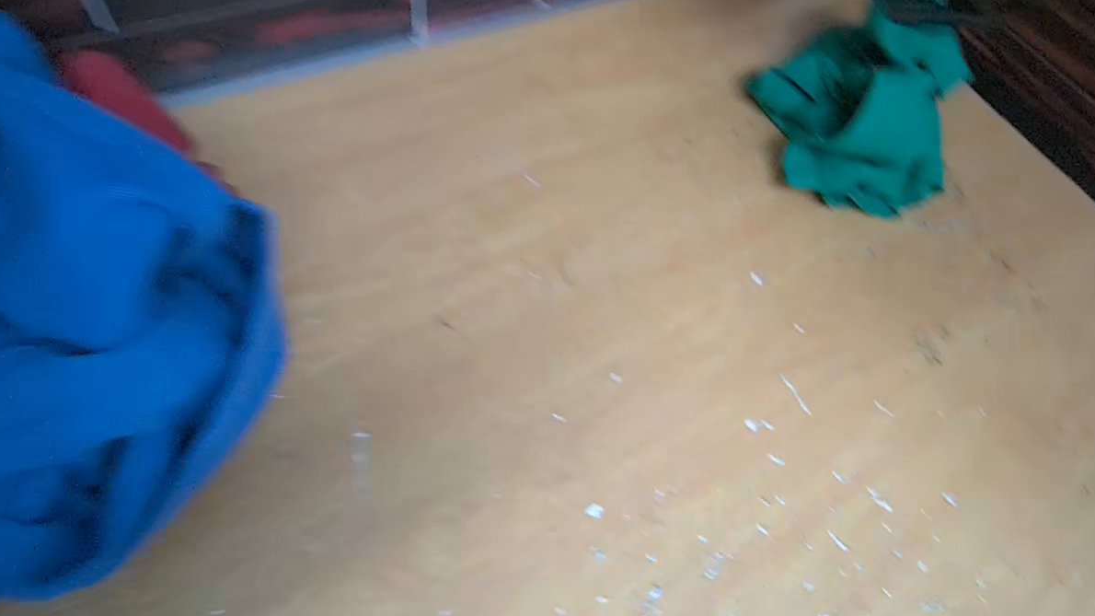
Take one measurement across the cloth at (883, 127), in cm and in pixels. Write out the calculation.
Real size ≈ 16.2 cm
Edges: (821, 34), (929, 195)
Size in pixels = √((929 - 821)² + (195 - 34)²) = 194 px
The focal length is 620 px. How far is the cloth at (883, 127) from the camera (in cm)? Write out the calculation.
Distance = focal length · real size / size in pixels = 620 · 16.2 / 194 = 51.8 cm
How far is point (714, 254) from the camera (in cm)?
47.1
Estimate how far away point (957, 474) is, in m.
0.410
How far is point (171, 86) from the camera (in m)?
0.463
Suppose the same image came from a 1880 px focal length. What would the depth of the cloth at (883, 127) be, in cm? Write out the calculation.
Distance = focal length · real size / size in pixels = 1880 · 16.2 / 194 = 157.0 cm
